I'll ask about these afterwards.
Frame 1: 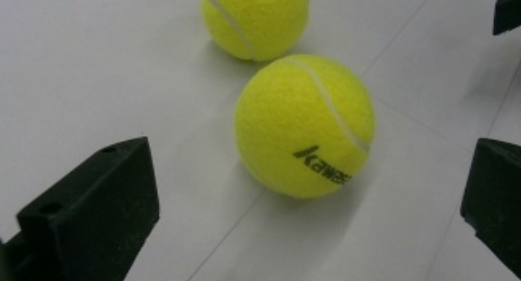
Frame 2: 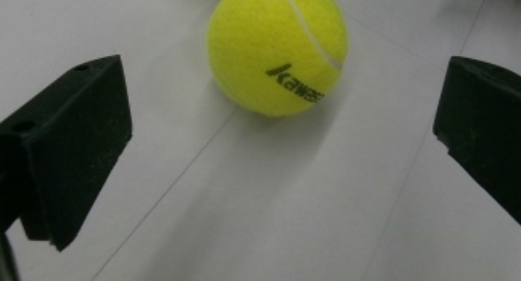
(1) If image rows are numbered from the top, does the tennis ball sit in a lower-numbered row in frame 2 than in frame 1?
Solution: Yes
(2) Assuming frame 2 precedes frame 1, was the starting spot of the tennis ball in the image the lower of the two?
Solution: No
